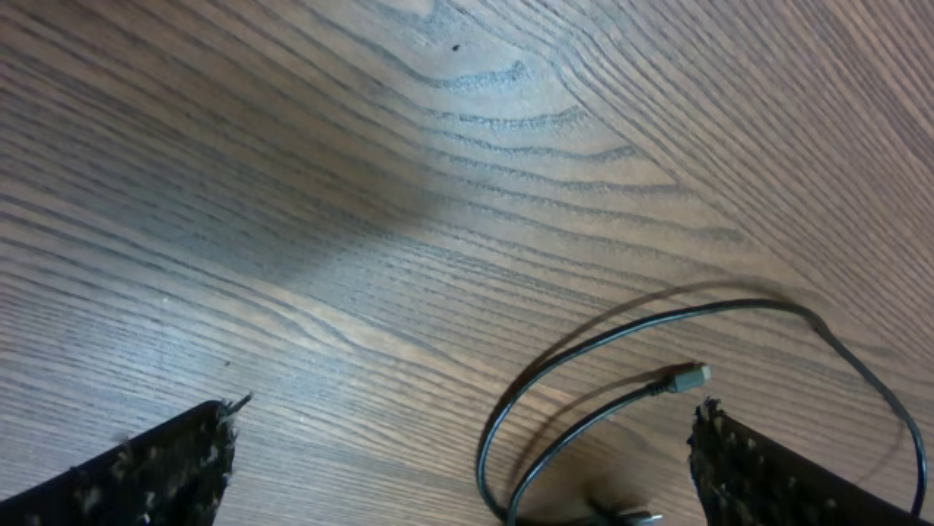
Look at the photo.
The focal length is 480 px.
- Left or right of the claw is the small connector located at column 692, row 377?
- right
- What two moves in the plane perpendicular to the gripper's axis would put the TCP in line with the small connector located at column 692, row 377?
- 5.1 in to the right, 4.2 in down
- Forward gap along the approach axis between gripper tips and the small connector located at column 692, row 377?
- around 5.7 in
